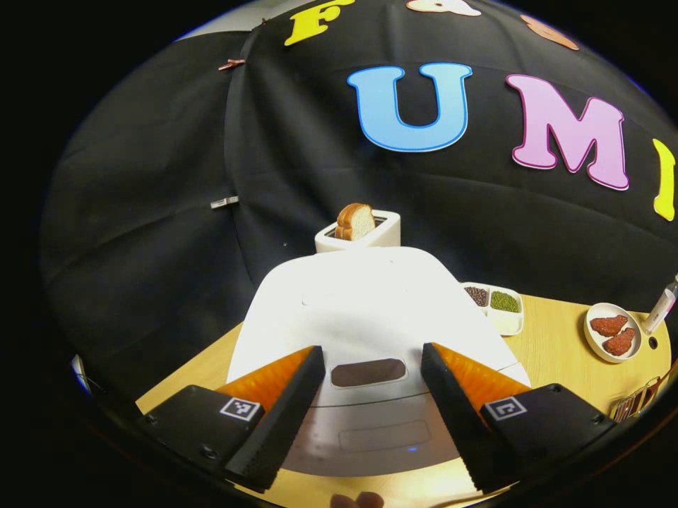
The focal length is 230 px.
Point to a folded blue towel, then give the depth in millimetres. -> I can't answer that: there isn't a folded blue towel in the photo.
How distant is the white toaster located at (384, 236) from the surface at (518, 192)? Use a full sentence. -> The 3D distance between the surface at (518, 192) and the white toaster located at (384, 236) comes to 336 mm.
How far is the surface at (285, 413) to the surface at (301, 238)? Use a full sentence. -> From the surface at (285, 413) to the surface at (301, 238) it is 722 mm.
